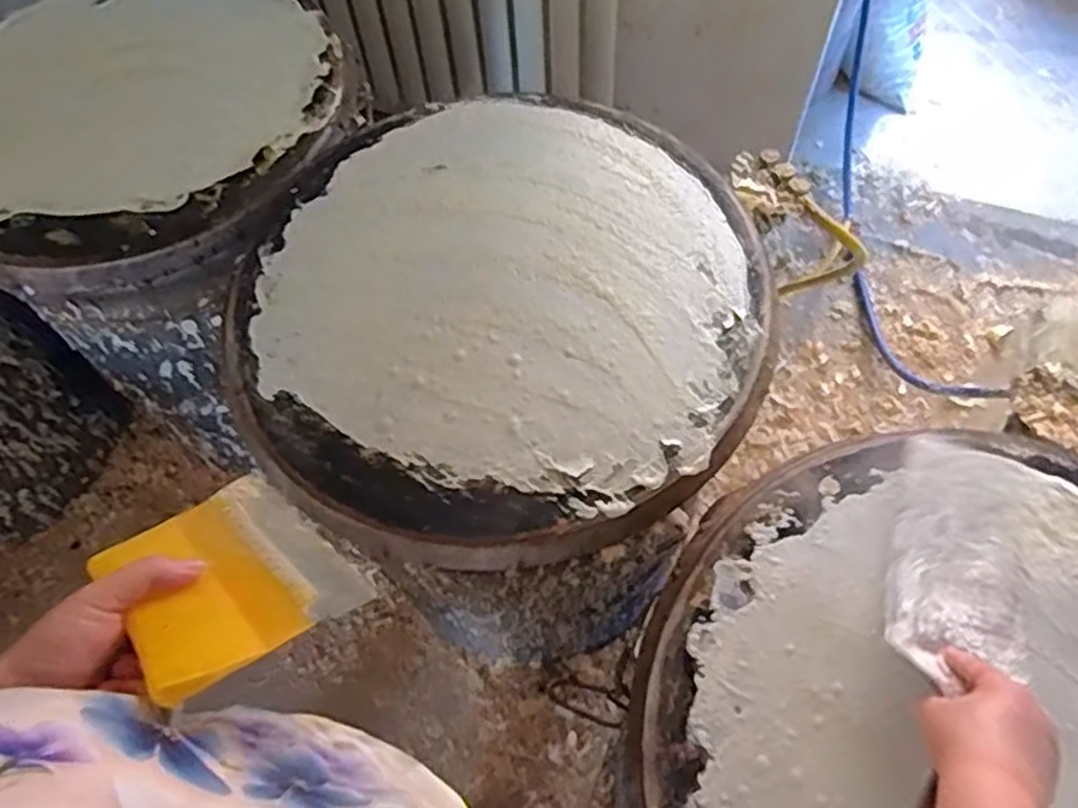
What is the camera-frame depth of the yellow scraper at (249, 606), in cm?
42.7
